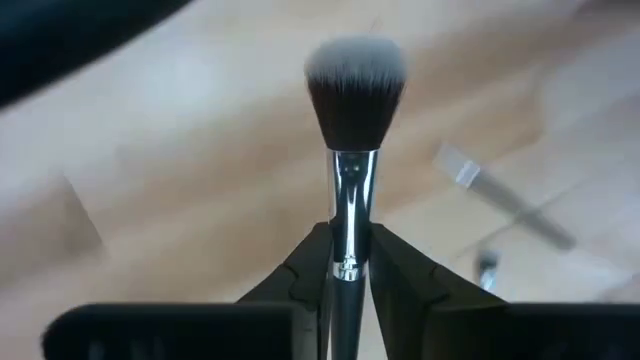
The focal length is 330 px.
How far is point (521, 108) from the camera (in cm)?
20.0
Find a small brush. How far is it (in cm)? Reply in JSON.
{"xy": [452, 161], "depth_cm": 19.1}
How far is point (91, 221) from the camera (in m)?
0.14
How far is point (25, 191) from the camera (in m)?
0.13
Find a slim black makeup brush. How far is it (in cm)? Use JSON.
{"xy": [356, 101], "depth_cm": 9.1}
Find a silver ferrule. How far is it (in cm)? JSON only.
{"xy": [352, 165], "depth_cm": 9.4}
